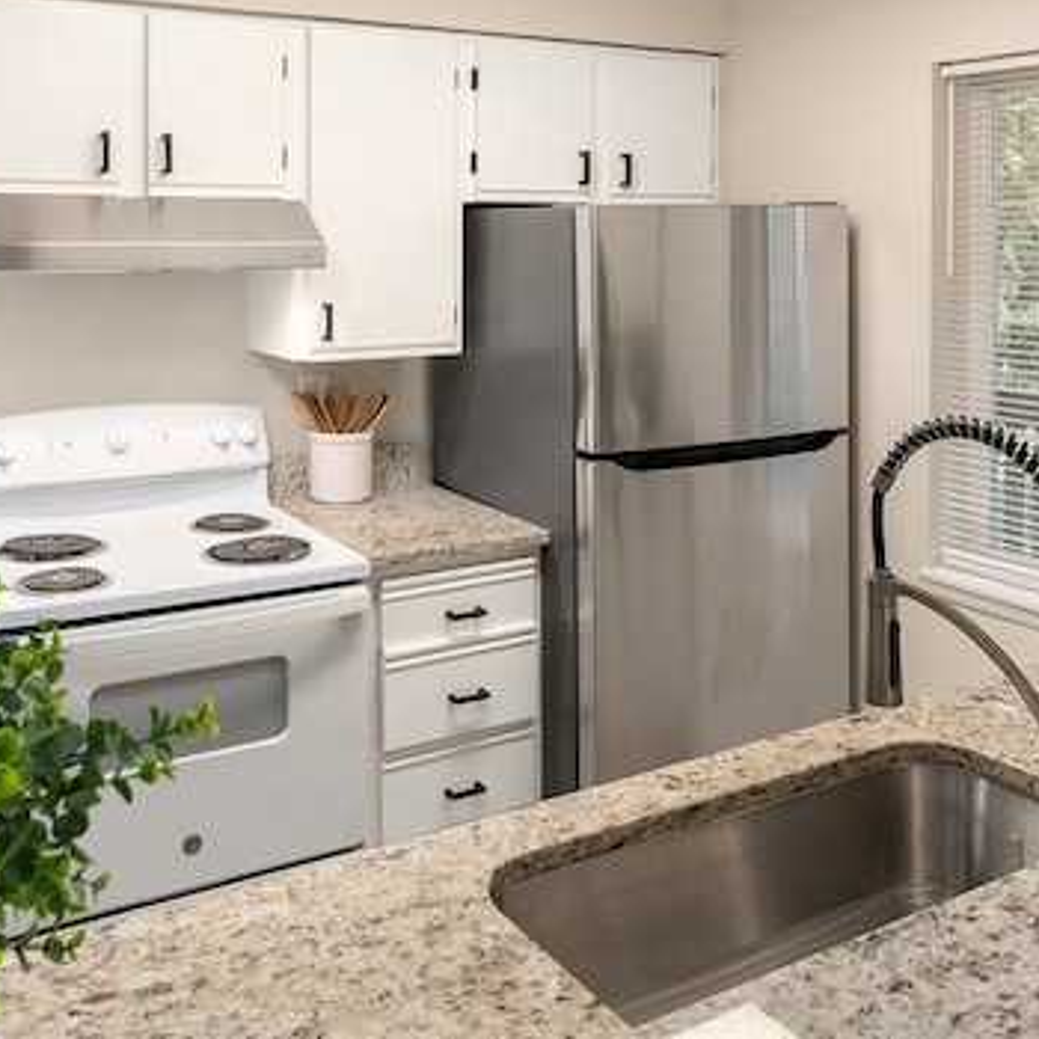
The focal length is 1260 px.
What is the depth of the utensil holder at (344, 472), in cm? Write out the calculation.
Endpoints: (340, 433), (340, 504)
Physical size ≈ 19.6 cm
Apparent size = 504 - 433 = 71 px
Distance from the camera = focal length × physical size / apparent size = 1260 × 19.6 / 71 = 347.8 cm
